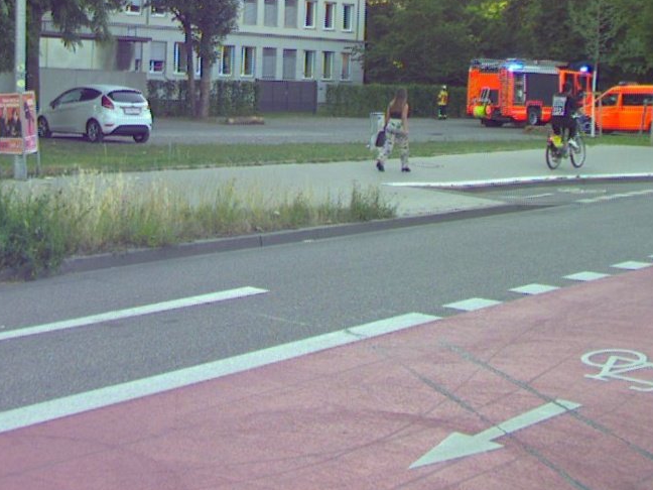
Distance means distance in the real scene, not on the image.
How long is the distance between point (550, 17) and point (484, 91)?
61.6 ft

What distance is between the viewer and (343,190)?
15026 mm

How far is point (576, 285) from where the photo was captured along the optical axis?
29.6ft

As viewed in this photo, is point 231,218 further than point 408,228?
No

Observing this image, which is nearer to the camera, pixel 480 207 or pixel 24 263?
pixel 24 263

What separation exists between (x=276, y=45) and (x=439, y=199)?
5063 cm

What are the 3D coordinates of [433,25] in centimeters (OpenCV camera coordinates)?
(657, -1317, 6457)

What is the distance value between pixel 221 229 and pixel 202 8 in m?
33.5

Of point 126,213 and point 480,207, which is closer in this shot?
point 126,213

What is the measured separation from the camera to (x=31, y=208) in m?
8.82

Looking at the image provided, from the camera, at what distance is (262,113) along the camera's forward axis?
142 ft

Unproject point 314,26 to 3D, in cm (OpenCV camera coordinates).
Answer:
(-67, -1366, 6604)

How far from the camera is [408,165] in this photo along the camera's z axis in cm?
1985

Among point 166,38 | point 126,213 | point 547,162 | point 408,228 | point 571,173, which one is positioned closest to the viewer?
point 126,213

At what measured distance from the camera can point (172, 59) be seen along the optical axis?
57693mm

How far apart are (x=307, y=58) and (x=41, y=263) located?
59053mm

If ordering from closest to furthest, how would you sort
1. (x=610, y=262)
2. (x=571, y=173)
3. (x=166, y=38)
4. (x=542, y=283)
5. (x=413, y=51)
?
(x=542, y=283), (x=610, y=262), (x=571, y=173), (x=166, y=38), (x=413, y=51)

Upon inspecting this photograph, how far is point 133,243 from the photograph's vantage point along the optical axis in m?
9.56

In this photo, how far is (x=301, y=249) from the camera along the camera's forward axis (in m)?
10.4

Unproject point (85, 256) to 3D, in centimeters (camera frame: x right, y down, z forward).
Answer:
(-216, 13, 895)

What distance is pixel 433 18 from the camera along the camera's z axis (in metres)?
62.6

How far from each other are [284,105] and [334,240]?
4186 cm

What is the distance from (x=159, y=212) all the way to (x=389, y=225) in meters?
3.63
